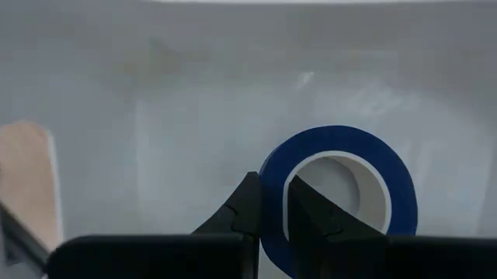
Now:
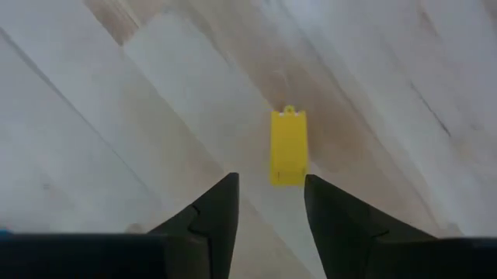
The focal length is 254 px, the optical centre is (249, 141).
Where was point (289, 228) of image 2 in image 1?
out of view
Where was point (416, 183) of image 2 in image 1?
out of view
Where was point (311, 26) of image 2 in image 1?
out of view
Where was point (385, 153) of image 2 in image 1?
out of view
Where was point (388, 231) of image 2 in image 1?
on the gripper
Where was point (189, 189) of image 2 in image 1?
out of view
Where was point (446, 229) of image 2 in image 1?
out of view
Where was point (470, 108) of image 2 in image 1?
out of view
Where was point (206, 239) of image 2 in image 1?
on the gripper
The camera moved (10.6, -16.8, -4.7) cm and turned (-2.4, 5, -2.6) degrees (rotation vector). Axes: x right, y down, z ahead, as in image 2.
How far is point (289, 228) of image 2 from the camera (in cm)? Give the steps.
Same point in image 1: out of view, so can't triangulate
Depth: about 15.0 cm
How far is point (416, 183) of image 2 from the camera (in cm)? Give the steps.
Same point in image 1: out of view, so can't triangulate
Depth: about 14.1 cm
